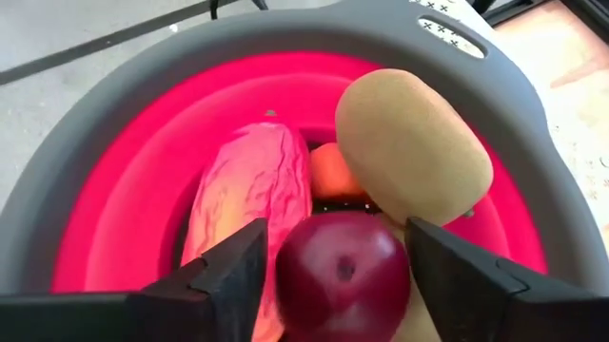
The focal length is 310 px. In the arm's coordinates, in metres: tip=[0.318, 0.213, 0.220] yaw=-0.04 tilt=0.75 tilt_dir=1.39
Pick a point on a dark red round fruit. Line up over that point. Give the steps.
Dark red round fruit: pixel (343, 275)
Going straight down, the gripper lands at: (335, 227)
Error right in the picture ≈ 0.000 m
Error up in the picture ≈ -0.017 m
Picture right, in the arm's axes = (cos(yaw), sin(yaw)) = (cos(-0.04), sin(-0.04)) = (0.999, -0.040)
Picture up, in the arm's axes = (-sin(yaw), cos(yaw)) = (0.040, 0.999)
Move = error right · picture right + error up · picture up = 0.000 · (0.999, -0.040) + (-0.017) · (0.040, 0.999) = (-0.001, -0.017) m
New position = tip + move = (0.318, 0.213) + (-0.001, -0.017) = (0.317, 0.196) m
Distance to move = √((-0.001)² + (-0.017)²) = 0.017 m
Lined up before moving (within 0.02 m)? 0.017 < 0.02, so yes
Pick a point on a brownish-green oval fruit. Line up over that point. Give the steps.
Brownish-green oval fruit: pixel (413, 151)
Going straight down, the gripper lands at: (335, 227)
Error right in the picture ≈ 0.028 m
Error up in the picture ≈ 0.026 m
Picture right, in the arm's axes = (cos(yaw), sin(yaw)) = (cos(-0.04), sin(-0.04)) = (0.999, -0.040)
Picture up, in the arm's axes = (-sin(yaw), cos(yaw)) = (0.040, 0.999)
Move = error right · picture right + error up · picture up = 0.028 · (0.999, -0.040) + 0.026 · (0.040, 0.999) = (0.029, 0.025) m
New position = tip + move = (0.318, 0.213) + (0.029, 0.025) = (0.347, 0.238) m
Distance to move = √(0.029² + 0.025²) = 0.038 m
Lined up before moving (within 0.02 m)? 0.038 ≥ 0.02, so no
